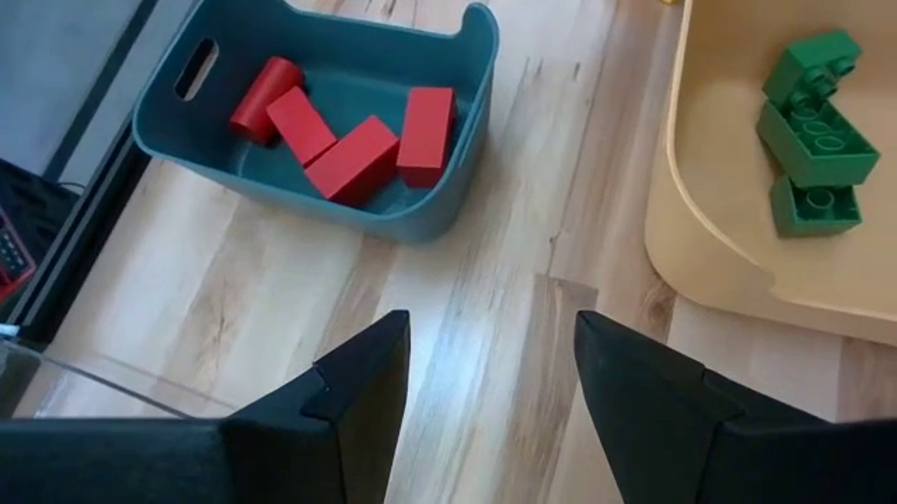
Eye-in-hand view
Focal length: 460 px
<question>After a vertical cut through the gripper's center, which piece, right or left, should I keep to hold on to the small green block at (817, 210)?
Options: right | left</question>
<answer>right</answer>
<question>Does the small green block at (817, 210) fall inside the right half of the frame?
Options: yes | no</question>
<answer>yes</answer>
